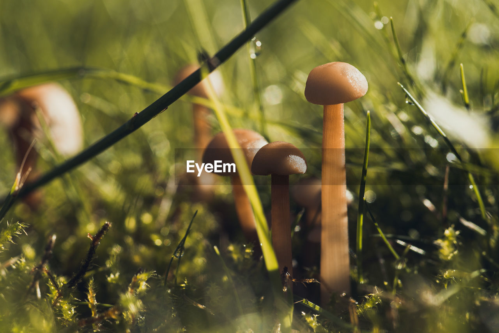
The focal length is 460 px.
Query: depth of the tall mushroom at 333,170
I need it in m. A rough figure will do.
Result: 0.12
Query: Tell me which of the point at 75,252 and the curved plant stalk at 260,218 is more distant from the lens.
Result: point at 75,252
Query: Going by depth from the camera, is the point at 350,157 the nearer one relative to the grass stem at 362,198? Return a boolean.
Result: False
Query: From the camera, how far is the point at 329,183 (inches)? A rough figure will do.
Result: 5
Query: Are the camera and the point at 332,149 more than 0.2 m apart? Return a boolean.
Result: False
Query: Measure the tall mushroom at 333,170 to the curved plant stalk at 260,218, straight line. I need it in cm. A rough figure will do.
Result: 3
